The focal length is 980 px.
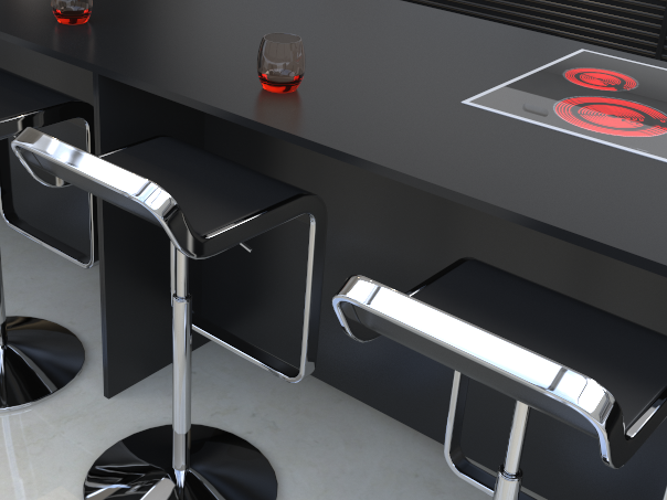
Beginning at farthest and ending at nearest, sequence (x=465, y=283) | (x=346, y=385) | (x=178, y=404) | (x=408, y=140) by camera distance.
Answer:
(x=346, y=385) > (x=178, y=404) > (x=408, y=140) > (x=465, y=283)

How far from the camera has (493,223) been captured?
194 cm

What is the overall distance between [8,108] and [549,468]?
137cm

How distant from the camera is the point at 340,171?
2132 millimetres

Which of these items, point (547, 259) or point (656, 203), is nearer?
point (656, 203)

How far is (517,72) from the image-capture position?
2162 millimetres

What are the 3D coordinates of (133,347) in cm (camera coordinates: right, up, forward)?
(-50, -24, 242)

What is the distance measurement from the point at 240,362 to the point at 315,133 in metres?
1.00

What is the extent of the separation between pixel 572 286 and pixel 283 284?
2.46ft

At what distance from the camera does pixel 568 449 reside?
201cm

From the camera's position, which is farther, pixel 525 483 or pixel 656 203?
pixel 525 483

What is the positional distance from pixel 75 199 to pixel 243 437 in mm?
913

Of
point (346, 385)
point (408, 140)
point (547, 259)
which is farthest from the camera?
point (346, 385)

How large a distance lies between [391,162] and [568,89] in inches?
23.7

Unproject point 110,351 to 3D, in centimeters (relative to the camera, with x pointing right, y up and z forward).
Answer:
(-54, -25, 236)

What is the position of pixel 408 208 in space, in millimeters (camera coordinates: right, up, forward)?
(155, 88, 2053)

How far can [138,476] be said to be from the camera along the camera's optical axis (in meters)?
2.11

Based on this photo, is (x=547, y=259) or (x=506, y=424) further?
(x=506, y=424)

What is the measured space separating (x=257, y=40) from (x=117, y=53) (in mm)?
341

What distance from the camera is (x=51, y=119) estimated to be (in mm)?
2104

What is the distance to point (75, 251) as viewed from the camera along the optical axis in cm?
245

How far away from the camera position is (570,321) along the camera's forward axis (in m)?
1.46

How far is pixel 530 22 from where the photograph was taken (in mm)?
3534
